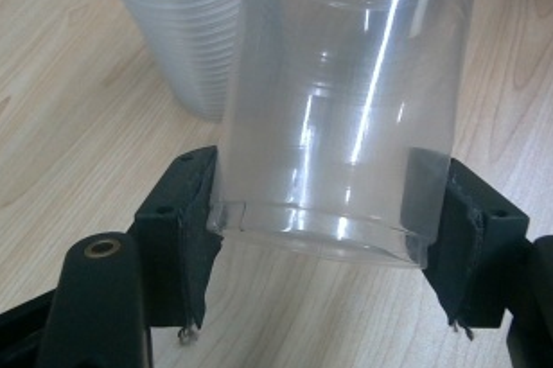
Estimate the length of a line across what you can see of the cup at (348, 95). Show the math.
Physical size ≈ 4.7 cm
Edges: (233, 78), (455, 112)
Size in pixels = √((455 − 233)² + (112 − 78)²) = 225 px
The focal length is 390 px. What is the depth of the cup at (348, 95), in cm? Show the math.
Distance = focal length × physical size ÷ size in pixels = 390 × 4.7 ÷ 225 = 8.1 cm
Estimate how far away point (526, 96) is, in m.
0.216
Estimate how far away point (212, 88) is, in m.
0.195
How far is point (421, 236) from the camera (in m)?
0.080
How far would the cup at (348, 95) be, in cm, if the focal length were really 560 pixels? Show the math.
Distance = focal length × physical size ÷ size in pixels = 560 × 4.7 ÷ 225 = 11.7 cm
